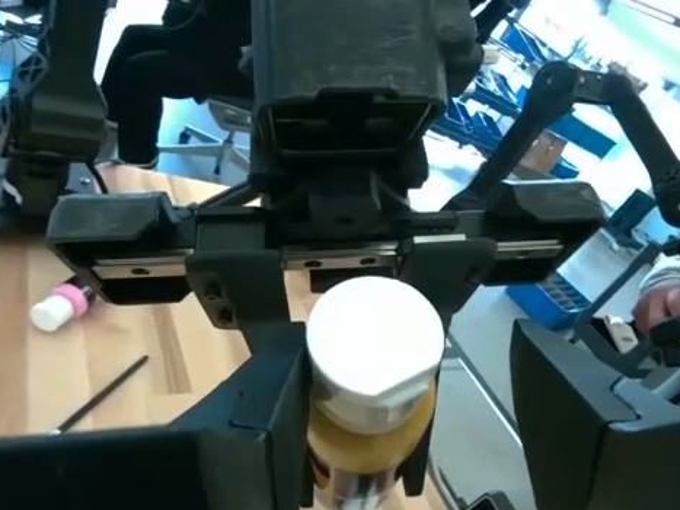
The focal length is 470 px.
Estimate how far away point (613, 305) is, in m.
3.09
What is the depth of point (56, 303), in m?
0.42
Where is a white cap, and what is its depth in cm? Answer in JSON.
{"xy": [53, 312], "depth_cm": 41.3}
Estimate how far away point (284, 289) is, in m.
0.15
